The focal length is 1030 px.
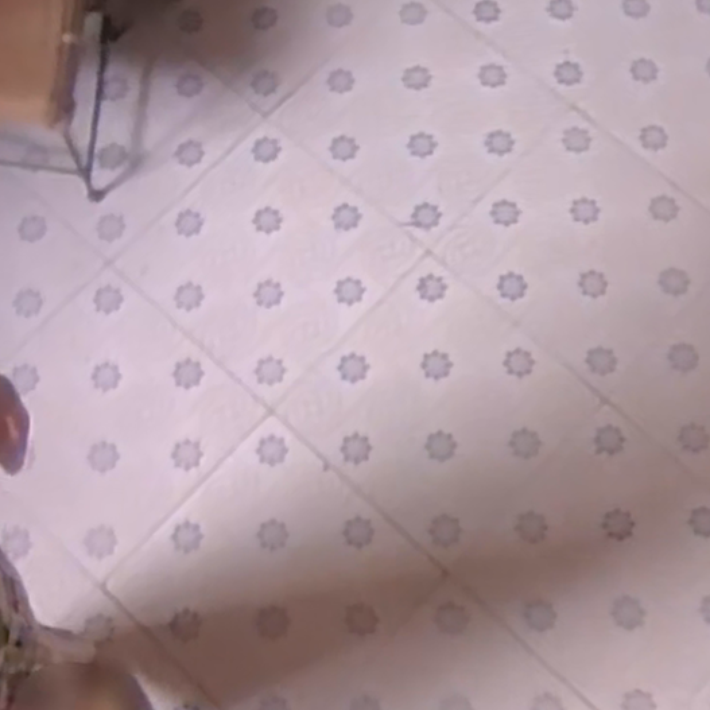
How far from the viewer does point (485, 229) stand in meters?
1.34

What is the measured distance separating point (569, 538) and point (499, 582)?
0.10m

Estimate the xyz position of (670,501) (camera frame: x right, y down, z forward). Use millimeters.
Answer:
(374, 175, 1244)

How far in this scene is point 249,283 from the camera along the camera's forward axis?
1.33 meters

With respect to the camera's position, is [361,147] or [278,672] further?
[361,147]

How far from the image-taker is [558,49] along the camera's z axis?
142.6cm

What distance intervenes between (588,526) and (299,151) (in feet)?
1.98

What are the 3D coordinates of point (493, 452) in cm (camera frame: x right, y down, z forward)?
(16.7, 11.8, 125.6)

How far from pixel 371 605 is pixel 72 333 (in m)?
0.51

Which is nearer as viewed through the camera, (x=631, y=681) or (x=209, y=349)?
(x=631, y=681)

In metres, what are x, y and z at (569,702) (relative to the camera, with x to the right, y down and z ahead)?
(0.240, 0.391, 1.166)

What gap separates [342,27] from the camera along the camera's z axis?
1.45 meters

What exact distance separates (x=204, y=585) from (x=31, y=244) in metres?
0.50

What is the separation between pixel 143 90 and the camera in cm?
141.1

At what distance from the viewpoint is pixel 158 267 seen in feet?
4.39

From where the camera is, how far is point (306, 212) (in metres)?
1.35

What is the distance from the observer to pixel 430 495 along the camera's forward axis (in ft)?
4.04

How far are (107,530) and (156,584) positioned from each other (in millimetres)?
91

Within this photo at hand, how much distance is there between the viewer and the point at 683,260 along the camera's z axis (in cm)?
134.5

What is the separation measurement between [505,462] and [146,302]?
19.44 inches
